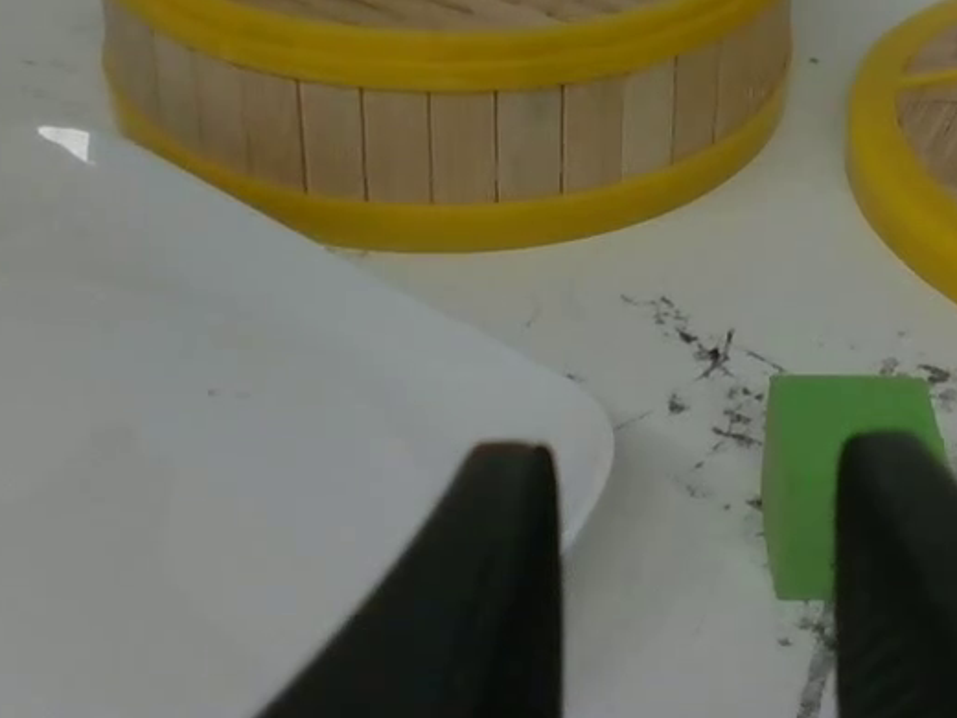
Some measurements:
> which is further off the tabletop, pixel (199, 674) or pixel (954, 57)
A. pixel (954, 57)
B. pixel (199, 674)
A
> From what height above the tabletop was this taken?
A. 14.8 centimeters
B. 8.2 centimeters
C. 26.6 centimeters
C
